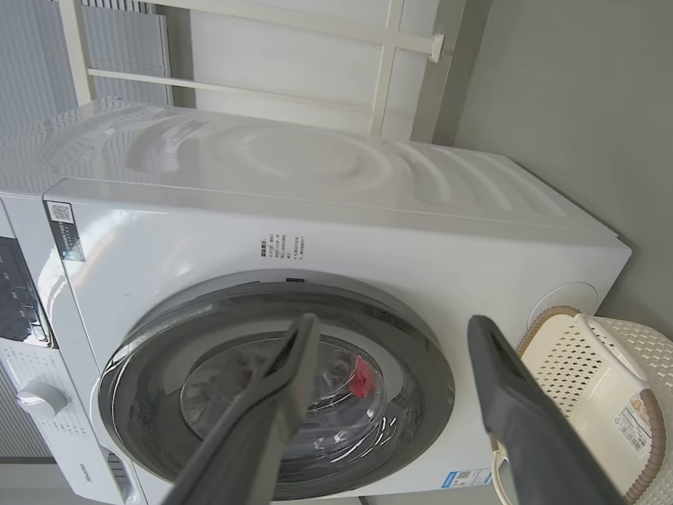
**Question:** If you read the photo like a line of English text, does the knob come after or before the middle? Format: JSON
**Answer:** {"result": "before"}

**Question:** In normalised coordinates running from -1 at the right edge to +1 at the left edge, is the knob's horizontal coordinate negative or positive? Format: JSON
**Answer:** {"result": "positive"}

